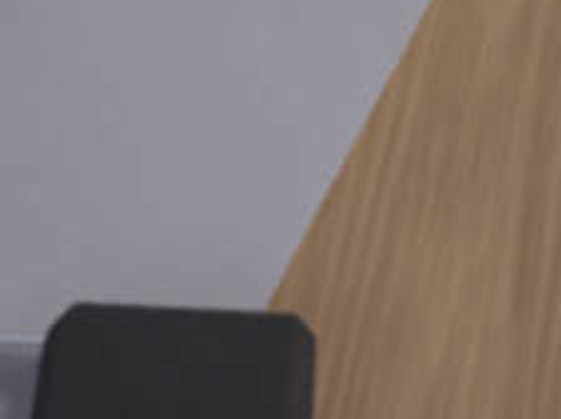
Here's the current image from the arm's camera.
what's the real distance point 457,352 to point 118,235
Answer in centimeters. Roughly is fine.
5 centimeters
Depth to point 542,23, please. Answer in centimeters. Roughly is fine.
15 centimeters
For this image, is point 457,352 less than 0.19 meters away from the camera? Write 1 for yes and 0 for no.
1
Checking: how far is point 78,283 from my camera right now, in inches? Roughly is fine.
5 inches
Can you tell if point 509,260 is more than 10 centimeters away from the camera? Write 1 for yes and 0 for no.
1
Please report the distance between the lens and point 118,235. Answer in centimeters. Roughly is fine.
14 centimeters
